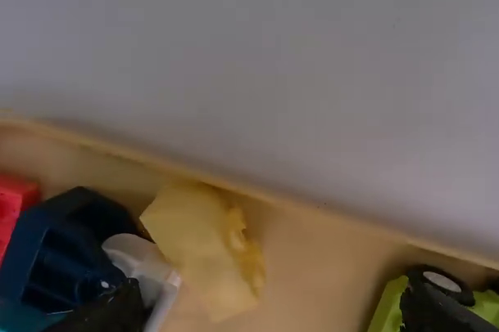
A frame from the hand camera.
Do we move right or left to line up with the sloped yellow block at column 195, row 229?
Left.
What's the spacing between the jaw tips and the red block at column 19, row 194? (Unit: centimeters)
10.0 cm.
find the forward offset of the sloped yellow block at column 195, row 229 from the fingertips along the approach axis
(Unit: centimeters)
2.4 cm.
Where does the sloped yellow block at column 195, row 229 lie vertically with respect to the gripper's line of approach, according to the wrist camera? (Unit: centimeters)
0.8 cm up.
